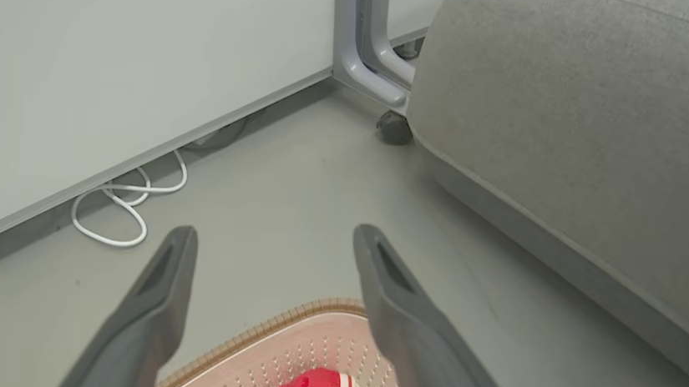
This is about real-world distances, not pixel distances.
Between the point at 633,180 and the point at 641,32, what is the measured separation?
11.8cm

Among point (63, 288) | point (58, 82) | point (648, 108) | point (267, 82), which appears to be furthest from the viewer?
point (267, 82)

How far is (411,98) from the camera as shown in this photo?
0.567 meters

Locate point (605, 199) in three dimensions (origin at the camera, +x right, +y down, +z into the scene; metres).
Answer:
(0.234, 0.006, 0.399)

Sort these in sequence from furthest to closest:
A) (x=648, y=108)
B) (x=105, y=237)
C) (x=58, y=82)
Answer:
(x=105, y=237)
(x=58, y=82)
(x=648, y=108)

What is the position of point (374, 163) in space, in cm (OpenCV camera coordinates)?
(5.0, -5.0, 70.7)

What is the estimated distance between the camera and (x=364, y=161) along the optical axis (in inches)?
28.04

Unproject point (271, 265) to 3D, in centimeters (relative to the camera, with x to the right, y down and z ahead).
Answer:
(-10.1, 10.0, 55.8)

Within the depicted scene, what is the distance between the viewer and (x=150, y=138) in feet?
1.922

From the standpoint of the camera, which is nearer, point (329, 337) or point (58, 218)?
point (329, 337)

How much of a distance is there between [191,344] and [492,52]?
0.463 metres

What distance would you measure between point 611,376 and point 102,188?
73.5 cm

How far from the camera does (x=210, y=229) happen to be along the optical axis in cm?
59.3

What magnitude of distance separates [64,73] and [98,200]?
238 millimetres

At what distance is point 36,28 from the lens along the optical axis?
0.407 meters

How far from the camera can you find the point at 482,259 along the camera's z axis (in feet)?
1.912

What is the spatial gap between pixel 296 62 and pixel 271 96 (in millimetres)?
71

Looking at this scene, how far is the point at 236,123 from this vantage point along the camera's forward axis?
0.757 meters

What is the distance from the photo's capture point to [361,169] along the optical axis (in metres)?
0.697

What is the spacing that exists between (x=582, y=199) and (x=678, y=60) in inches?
5.43

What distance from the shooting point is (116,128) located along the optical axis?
53.8 cm

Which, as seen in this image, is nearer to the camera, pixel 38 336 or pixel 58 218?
pixel 38 336

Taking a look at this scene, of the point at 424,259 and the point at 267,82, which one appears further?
the point at 267,82
